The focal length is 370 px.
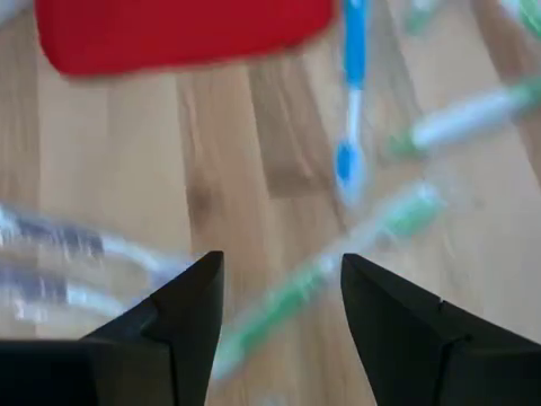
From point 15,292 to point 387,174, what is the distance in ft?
0.663

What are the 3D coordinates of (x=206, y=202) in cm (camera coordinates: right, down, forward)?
(-3.3, 0.0, 18.9)

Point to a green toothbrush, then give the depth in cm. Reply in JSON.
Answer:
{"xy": [390, 218], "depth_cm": 17.8}

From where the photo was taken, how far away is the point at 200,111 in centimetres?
20.3

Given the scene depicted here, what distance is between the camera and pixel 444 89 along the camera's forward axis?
0.194 meters

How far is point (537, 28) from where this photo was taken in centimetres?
19.9

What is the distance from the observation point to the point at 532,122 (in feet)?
0.614

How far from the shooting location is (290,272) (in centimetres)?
17.7

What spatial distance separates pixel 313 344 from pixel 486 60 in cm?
17.0

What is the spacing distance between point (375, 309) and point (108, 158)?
0.170 metres

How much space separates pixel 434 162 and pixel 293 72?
0.289 feet

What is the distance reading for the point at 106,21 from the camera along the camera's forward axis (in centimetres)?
21.8

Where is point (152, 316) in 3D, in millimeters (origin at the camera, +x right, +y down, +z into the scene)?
(-22, 21, 66)

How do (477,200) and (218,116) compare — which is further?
(218,116)

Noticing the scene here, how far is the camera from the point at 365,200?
0.183m

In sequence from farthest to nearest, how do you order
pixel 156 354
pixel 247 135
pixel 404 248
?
1. pixel 247 135
2. pixel 404 248
3. pixel 156 354

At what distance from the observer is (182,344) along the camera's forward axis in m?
0.065

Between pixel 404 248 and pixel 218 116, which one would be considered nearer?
pixel 404 248
